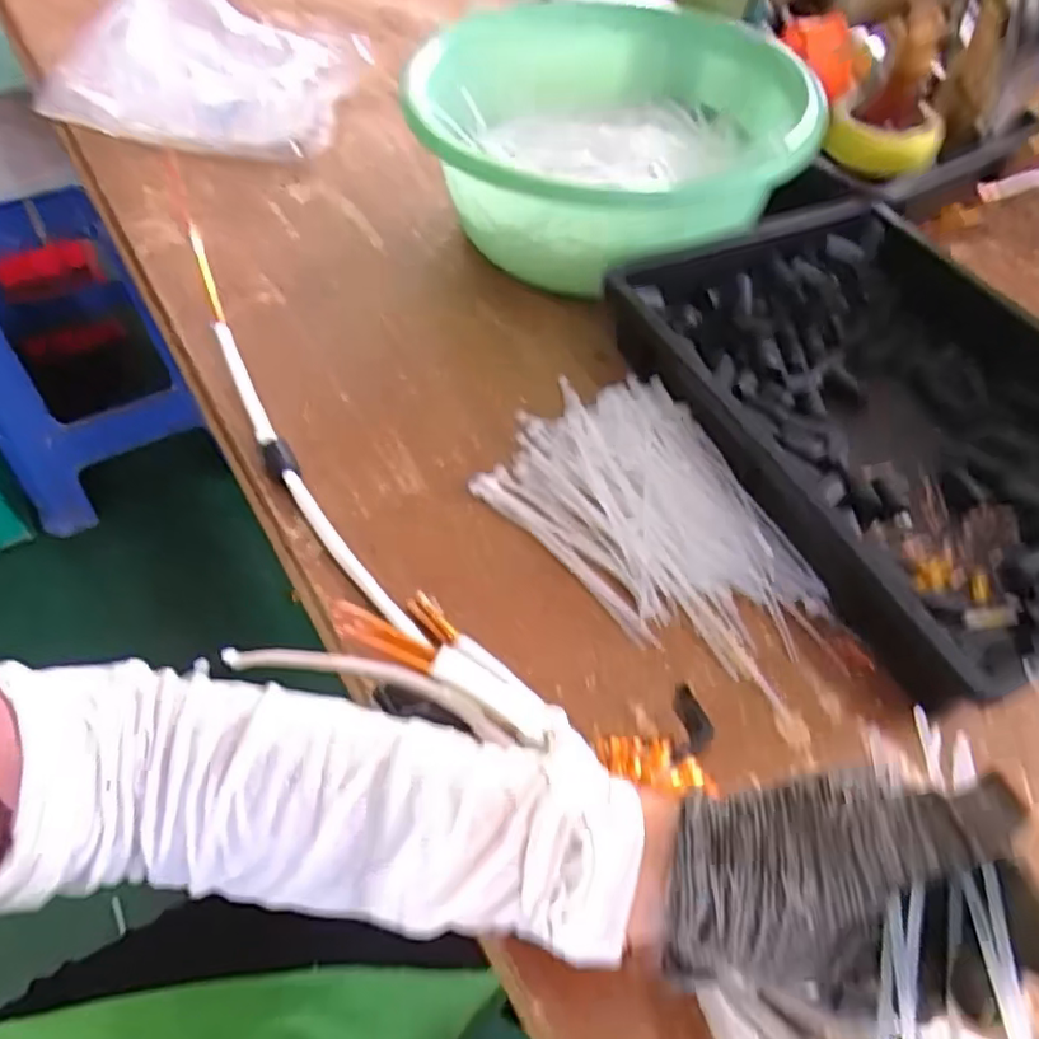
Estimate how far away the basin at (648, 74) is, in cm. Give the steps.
Endpoints: (404, 116), (829, 116)
Real size ≈ 34.3 cm
Size in the image = 829 - 404 = 425 px
Focal length ≈ 780 px
Depth = focal length · real size / size in the image = 780 · 34.3 / 425 = 63.0 cm
